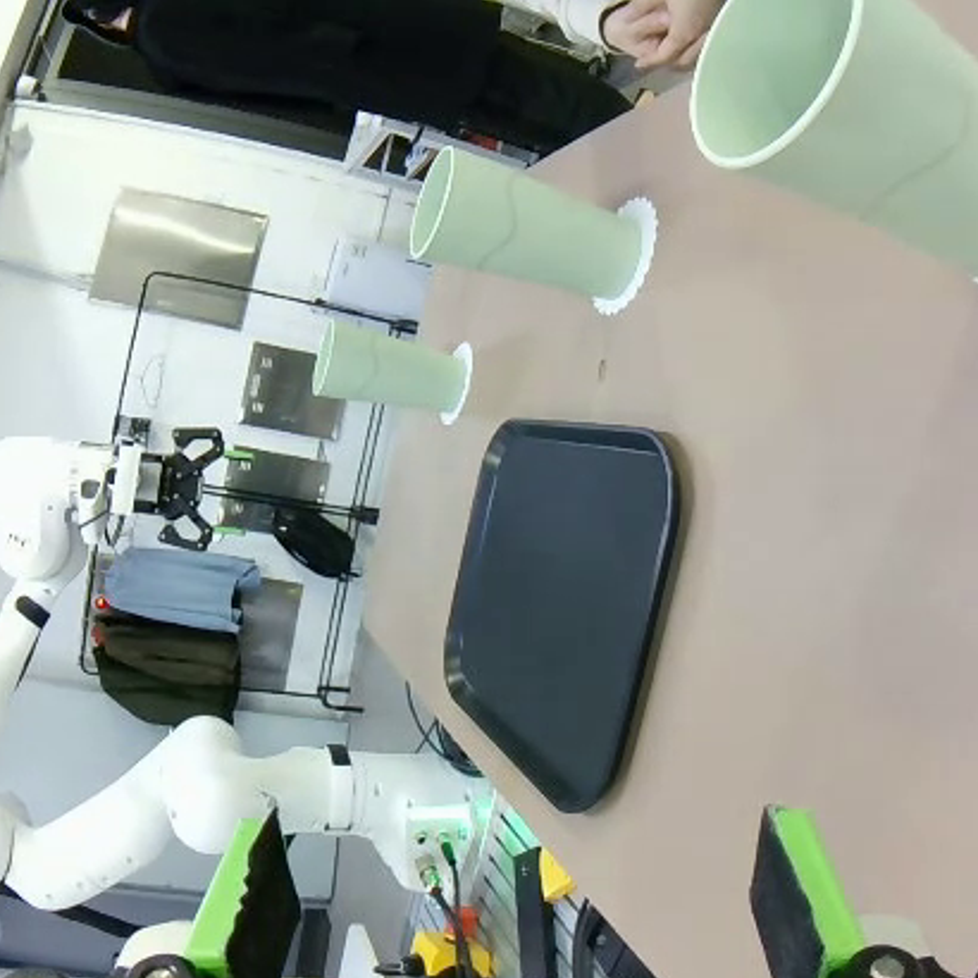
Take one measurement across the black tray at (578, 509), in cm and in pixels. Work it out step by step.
True size ≈ 26.6 cm
Edge pixels: (522, 770), (595, 424)
Size in the image = √((595 - 522)² + (770 - 424)²) = 354 px
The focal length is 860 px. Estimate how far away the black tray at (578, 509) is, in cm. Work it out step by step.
Distance = focal length × true size / size in the image = 860 × 26.6 / 354 = 64.6 cm
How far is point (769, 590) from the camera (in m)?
0.44
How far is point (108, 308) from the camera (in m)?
3.81
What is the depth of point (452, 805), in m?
1.07
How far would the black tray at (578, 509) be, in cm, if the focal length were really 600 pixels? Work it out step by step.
Distance = focal length × true size / size in the image = 600 × 26.6 / 354 = 45.1 cm
